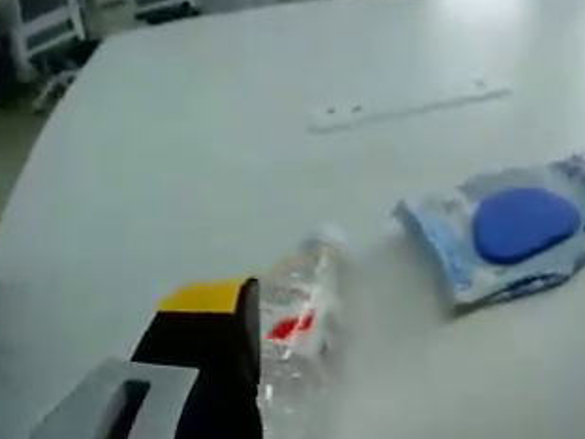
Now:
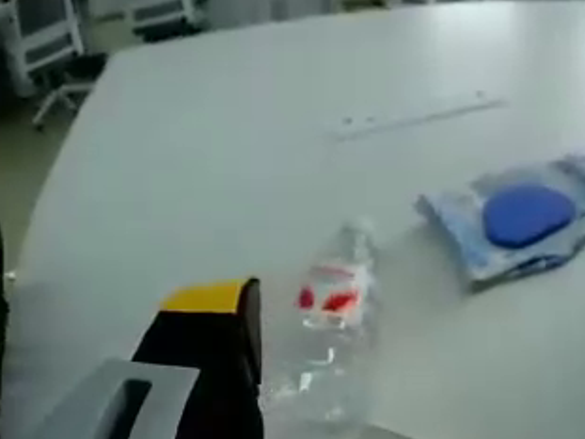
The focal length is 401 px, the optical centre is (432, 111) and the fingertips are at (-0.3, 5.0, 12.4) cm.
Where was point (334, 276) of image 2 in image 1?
[289, 296]
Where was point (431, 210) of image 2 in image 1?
[411, 218]
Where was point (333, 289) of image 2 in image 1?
[285, 312]
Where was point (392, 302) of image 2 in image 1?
[360, 326]
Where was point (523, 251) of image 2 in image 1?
[517, 268]
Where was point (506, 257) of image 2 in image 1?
[497, 274]
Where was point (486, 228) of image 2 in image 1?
[475, 239]
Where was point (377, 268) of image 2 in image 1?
[342, 287]
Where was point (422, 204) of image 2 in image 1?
[401, 212]
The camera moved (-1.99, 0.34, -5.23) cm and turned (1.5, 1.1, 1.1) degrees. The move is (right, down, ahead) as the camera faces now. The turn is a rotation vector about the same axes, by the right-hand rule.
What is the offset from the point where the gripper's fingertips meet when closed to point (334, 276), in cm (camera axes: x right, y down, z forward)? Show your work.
In image 1: (289, 296)
Lens distortion: too large to triangulate
Estimated depth ≈ 26.3 cm
Right of the camera ≈ -7.0 cm
Down from the camera ≈ 11.7 cm
From the fingertips = (right, down, depth) - fingertips = (-7.0, 11.7, 26.3) - (-0.3, 5.0, 12.4) = (-6.7, 6.7, 13.9) cm
If I closed now, would that point be between the fingertips? no
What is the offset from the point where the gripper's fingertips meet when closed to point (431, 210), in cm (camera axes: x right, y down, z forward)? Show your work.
In image 1: (411, 218)
Lens distortion: small
Without the rotation = (411, 218) rotated by (-1.5, -1.1, -1.1) degrees = (405, 230)
Shift in x = 405 - 431 = -26 px
Pixels from centre = 405 - 432 = -27 px
Depth = (focal length · move right - pixels from centre · move ahead) / shift = (401 · (-1.99) - (-27) · (-5.23)) / (-26) = (-797.99 - 141.21) / (-26) = -939.2 / (-26) = 36.1 cm
Right of the camera = (x - centre x) · depth / focal length = (431 - 432) · 36.1 / 401 = -0.1 cm
Down from the camera = (y - centre y) · depth / focal length = (210 - 111) · 36.1 / 401 = 8.9 cm
From the fingertips = (right, down, depth) - fingertips = (-0.1, 8.9, 36.1) - (-0.3, 5.0, 12.4) = (0.2, 3.9, 23.7) cm
If I closed now, would that point be between the fingertips? no
